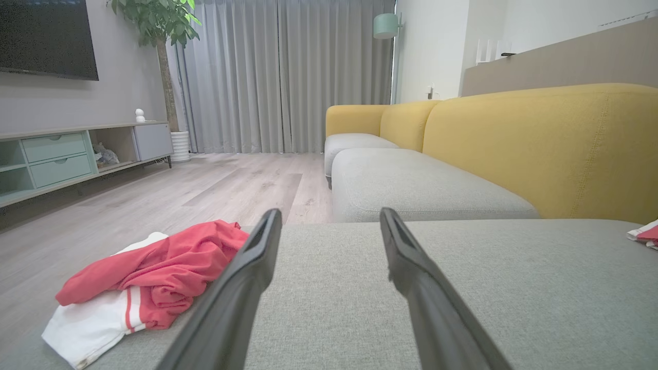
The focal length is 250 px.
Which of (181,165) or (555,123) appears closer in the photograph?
(555,123)

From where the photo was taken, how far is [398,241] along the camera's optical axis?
8.9 centimetres

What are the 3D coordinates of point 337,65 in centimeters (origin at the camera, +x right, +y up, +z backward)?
(12.6, 179.8, -343.0)

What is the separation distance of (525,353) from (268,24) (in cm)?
400.0

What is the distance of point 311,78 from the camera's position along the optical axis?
136.43 inches

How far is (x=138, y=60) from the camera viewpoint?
2609 millimetres

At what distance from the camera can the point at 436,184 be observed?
79.2 cm

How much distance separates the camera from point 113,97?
2307 mm

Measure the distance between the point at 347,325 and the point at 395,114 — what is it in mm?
2267

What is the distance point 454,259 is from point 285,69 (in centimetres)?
365.2

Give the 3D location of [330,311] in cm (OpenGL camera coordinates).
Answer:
(0.2, -12.3, -26.7)

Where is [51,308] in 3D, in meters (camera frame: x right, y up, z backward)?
(-0.892, -0.361, -0.754)

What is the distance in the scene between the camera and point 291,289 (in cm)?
30.2

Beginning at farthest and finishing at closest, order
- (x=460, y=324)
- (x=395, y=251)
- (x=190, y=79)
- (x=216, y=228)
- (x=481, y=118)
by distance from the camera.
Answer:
(x=190, y=79) → (x=481, y=118) → (x=216, y=228) → (x=395, y=251) → (x=460, y=324)

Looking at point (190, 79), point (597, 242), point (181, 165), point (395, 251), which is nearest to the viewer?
point (395, 251)

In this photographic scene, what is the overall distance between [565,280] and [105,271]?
21.65 inches

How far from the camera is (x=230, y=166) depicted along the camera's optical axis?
2.759 meters

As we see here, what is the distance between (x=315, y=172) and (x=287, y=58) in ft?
6.297

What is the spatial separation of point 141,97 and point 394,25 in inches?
116.16

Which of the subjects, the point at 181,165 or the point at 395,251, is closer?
the point at 395,251

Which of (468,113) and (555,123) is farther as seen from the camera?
(468,113)

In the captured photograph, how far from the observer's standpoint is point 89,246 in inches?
44.64

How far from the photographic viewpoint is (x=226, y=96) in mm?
3487
